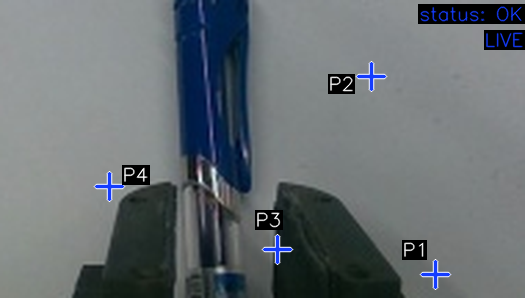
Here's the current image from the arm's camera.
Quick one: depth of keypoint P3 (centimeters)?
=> 9.6 centimetres
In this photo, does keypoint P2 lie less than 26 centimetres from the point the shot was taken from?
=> yes
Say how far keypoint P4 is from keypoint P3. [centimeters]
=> 4.8 centimetres
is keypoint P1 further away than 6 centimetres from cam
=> yes
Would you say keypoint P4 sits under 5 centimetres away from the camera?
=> no
